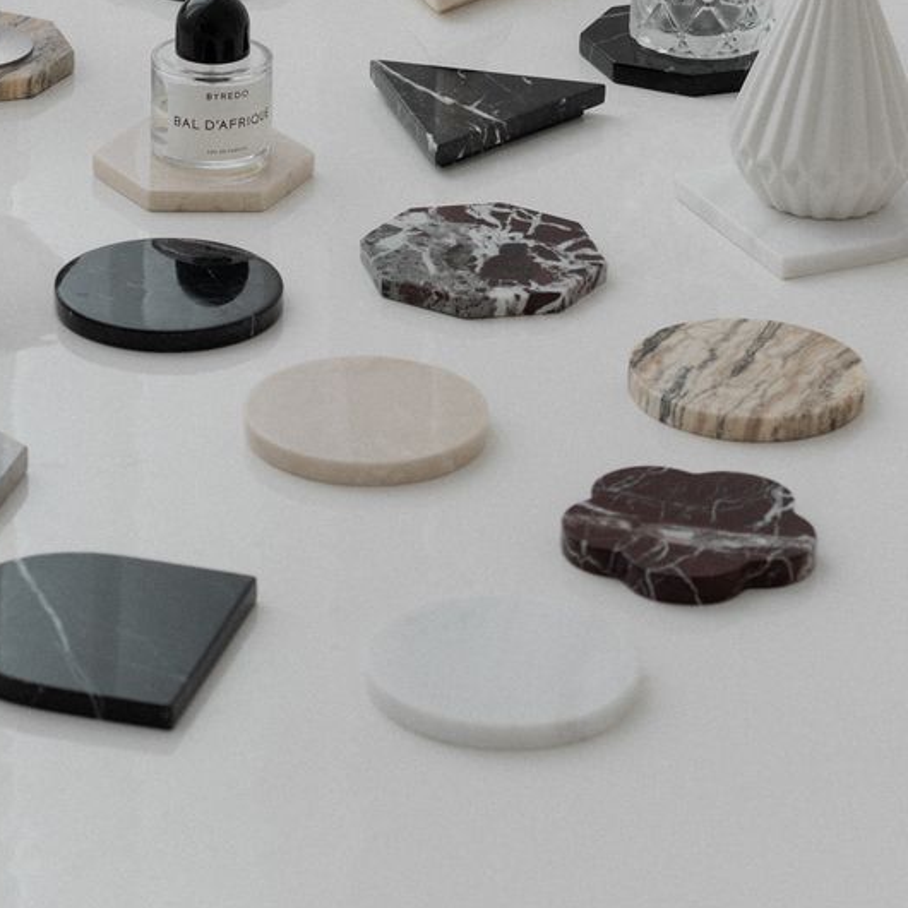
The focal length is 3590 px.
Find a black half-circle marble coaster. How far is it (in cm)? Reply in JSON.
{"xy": [96, 633], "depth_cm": 130.0}
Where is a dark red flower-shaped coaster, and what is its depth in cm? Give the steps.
Location: (689, 535)
Endpoints: (562, 526), (814, 542)
Apparent size = sqrt((814 - 562)^2 + (542 - 526)^2) = 253 px
Physical size: about 9.6 cm
Depth = focal length * physical size / apparent size = 3590 * 9.6 / 253 = 136.2 cm
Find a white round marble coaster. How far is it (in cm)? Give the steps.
Location: (502, 672)
Endpoints: (365, 669), (639, 679)
Apparent size = sqrt((639 - 365)^2 + (679 - 669)^2) = 274 px
Physical size: about 9.9 cm
Depth = focal length * physical size / apparent size = 3590 * 9.9 / 274 = 129.7 cm
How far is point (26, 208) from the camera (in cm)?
165.5
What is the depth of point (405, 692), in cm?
127.9
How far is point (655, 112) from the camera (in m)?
1.780
